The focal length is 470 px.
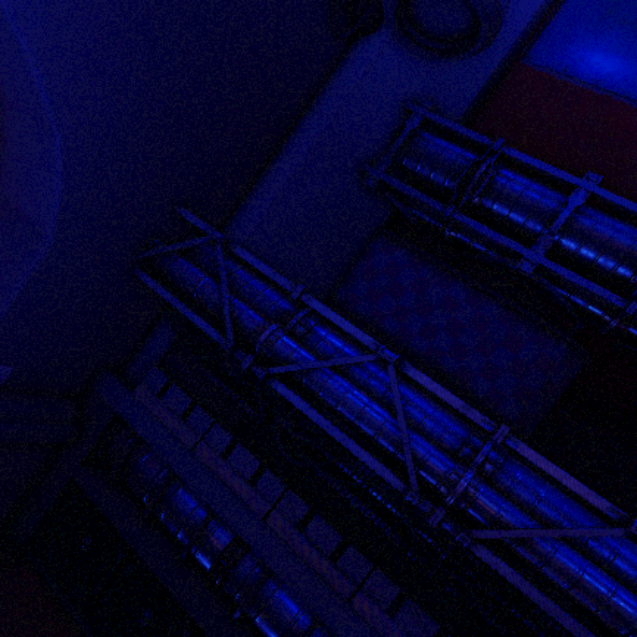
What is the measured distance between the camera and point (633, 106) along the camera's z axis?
49.2ft

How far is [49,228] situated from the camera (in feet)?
31.8

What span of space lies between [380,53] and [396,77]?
80 centimetres

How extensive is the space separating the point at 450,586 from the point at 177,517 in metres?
6.84

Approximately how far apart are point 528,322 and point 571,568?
281 inches

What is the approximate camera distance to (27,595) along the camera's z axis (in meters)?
11.4

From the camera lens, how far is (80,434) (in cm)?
1276

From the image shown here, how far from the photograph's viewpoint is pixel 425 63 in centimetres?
1469

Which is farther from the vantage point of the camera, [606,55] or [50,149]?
[606,55]

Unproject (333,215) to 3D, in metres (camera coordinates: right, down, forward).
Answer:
(0.40, -3.10, 14.72)

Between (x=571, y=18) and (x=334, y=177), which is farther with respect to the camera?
(x=571, y=18)

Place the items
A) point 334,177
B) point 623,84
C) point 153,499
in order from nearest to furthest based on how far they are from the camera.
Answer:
1. point 153,499
2. point 334,177
3. point 623,84

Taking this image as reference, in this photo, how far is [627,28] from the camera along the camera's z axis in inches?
624

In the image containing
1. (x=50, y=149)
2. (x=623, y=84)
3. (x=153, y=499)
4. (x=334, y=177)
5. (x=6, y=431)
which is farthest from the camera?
(x=623, y=84)

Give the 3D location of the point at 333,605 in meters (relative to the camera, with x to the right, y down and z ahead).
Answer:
(0.31, 6.32, 9.97)

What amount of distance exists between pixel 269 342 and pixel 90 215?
15.8ft

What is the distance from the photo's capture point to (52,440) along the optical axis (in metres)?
12.0

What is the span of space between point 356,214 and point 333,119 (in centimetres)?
277

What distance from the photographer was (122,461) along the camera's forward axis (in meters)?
12.4

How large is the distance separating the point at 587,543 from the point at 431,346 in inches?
258

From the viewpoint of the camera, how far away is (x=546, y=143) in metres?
15.4

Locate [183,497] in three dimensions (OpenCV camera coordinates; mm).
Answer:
(-3595, 4762, 11919)

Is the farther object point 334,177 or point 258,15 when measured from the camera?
point 334,177
